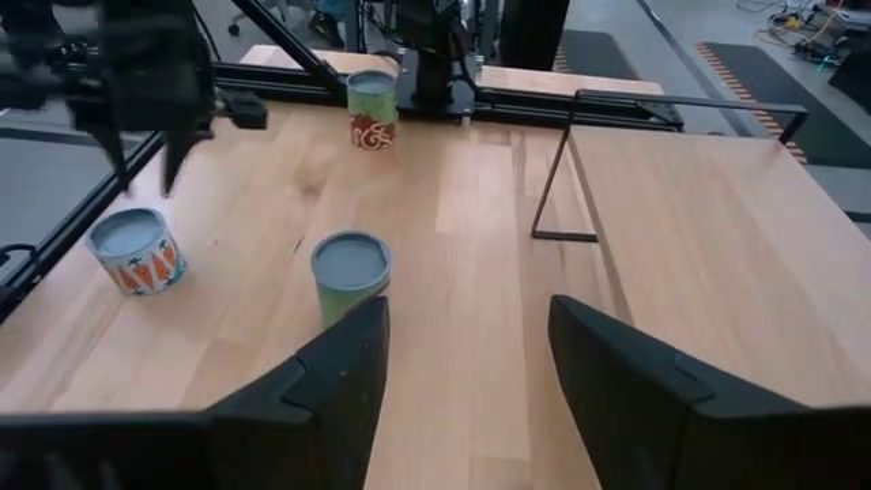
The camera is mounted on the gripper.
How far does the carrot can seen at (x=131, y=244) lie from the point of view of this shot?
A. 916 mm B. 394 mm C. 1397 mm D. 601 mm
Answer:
B. 394 mm
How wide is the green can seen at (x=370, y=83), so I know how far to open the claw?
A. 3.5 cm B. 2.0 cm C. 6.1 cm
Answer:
C. 6.1 cm
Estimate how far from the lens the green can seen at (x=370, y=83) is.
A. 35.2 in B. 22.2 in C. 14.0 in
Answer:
B. 22.2 in
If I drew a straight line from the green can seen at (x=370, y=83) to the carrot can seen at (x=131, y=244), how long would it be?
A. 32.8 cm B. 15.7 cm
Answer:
A. 32.8 cm
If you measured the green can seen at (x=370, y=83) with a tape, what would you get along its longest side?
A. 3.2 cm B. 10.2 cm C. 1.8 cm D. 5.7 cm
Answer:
B. 10.2 cm
